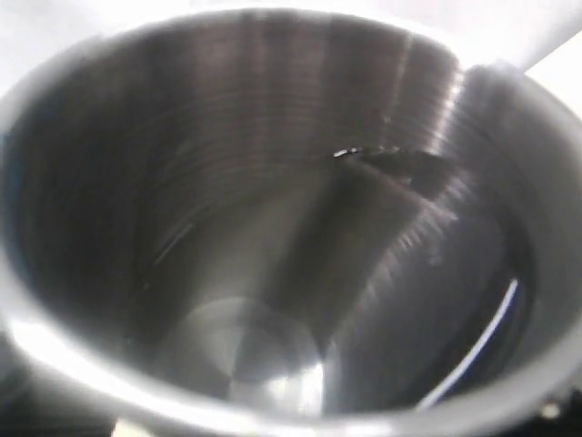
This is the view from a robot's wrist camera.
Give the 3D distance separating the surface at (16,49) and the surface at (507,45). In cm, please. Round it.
48cm
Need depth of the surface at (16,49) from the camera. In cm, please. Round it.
34cm
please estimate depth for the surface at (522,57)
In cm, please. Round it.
51cm
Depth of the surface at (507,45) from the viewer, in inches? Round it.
20in
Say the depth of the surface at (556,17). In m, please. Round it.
0.51m
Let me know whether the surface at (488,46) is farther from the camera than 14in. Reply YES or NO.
YES
